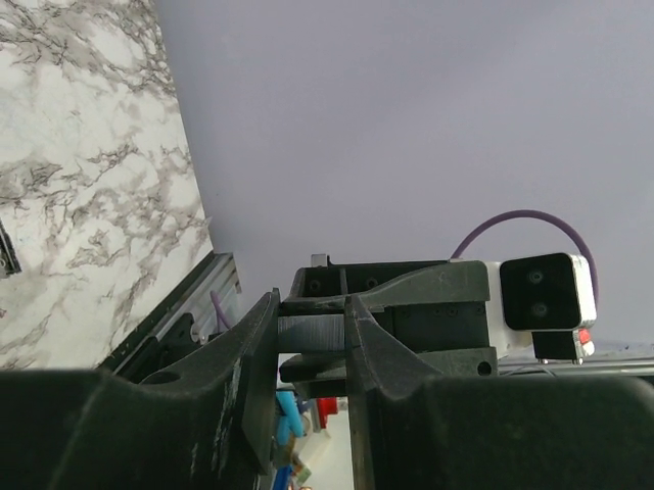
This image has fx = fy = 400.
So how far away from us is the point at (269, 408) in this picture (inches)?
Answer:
4.2 inches
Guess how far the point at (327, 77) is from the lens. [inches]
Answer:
26.3 inches
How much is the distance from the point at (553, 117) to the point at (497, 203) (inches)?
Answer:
6.4 inches
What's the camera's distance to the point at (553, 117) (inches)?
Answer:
25.5 inches
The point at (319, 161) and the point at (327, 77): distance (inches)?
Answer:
5.6 inches
